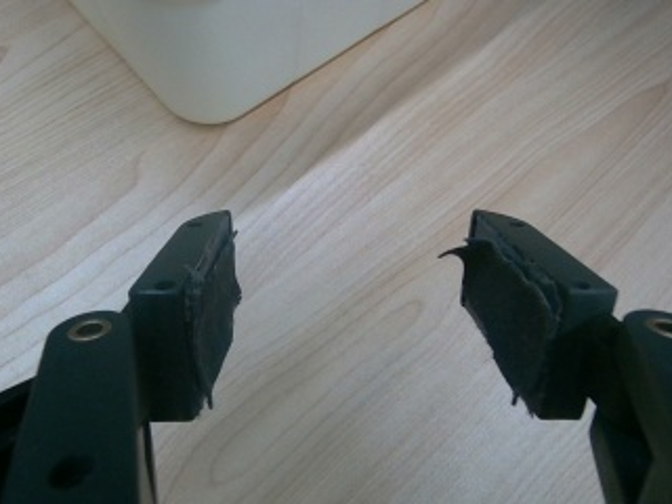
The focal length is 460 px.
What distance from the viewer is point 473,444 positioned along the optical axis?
17.0 cm

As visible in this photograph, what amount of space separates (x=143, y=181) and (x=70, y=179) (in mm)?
32

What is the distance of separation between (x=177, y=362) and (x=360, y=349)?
0.110 m

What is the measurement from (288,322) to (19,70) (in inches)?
7.16

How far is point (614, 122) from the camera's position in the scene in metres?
0.238

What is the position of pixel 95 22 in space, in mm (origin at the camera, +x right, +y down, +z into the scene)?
(-116, -111, 213)

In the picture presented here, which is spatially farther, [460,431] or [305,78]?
[305,78]

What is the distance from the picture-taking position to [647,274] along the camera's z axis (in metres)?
0.205

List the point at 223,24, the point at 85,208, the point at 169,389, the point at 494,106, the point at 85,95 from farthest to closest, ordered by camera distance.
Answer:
the point at 494,106
the point at 85,95
the point at 85,208
the point at 223,24
the point at 169,389

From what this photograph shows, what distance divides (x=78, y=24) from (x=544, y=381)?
26.5 cm

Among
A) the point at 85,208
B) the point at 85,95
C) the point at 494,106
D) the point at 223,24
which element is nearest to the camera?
the point at 223,24

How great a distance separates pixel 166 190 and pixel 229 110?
0.046m

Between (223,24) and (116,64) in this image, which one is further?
(116,64)

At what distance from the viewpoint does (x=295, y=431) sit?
165 mm

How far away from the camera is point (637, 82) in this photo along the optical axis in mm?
251

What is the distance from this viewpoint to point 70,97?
210 millimetres

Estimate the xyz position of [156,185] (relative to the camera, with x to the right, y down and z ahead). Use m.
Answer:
(-0.079, -0.029, 0.197)

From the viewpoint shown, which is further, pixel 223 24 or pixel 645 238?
pixel 645 238

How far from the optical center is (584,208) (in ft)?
0.707

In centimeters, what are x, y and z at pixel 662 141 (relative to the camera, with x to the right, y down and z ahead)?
(16.6, -5.6, 23.6)

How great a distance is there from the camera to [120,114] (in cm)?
21.0

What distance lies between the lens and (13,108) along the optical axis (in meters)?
0.205

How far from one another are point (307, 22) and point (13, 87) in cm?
14.5
